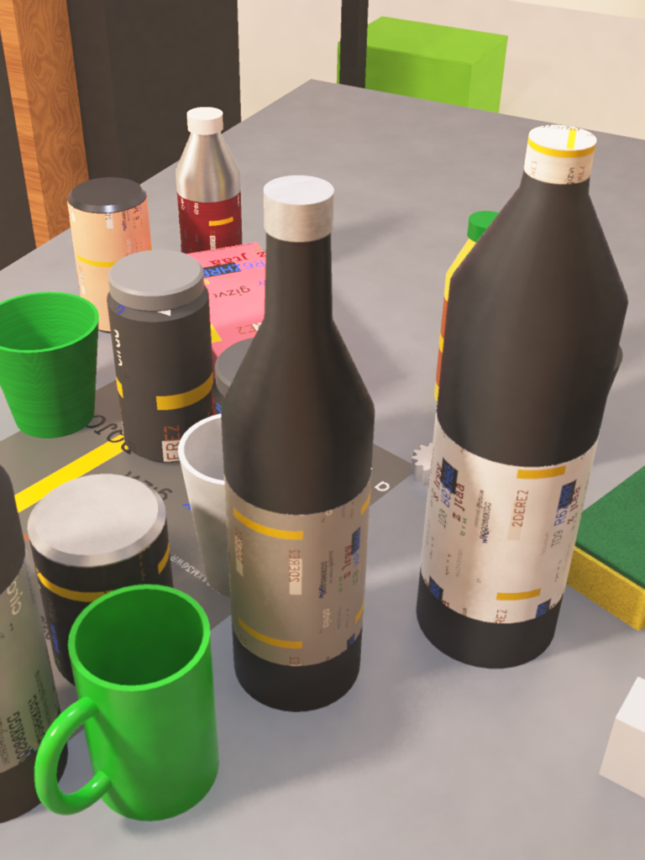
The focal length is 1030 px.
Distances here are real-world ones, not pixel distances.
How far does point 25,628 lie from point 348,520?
0.533ft

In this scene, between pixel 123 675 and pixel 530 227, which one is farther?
pixel 123 675

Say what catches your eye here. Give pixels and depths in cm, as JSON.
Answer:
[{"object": "mug", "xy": [138, 725], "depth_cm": 48.4}, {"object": "can", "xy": [106, 233], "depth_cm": 85.0}]

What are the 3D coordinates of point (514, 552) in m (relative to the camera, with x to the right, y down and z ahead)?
(0.104, 0.066, 0.558)

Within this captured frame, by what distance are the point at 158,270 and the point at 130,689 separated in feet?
1.073

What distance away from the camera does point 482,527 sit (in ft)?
1.815

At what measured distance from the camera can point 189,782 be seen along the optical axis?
525 millimetres

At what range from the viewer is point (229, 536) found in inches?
21.22

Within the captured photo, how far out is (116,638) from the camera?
0.534m

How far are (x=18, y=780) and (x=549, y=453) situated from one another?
31.4 centimetres

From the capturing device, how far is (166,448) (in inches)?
29.60

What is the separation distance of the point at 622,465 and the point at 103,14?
1.352 m

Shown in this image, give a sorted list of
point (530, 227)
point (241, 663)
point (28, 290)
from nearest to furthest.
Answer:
point (530, 227)
point (241, 663)
point (28, 290)

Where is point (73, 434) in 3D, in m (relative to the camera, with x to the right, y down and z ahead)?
(-0.192, 0.004, 0.794)

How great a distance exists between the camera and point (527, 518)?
0.544 meters

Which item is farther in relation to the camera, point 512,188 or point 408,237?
point 512,188

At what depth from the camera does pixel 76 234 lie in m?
0.864

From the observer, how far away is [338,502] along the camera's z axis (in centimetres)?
50.1
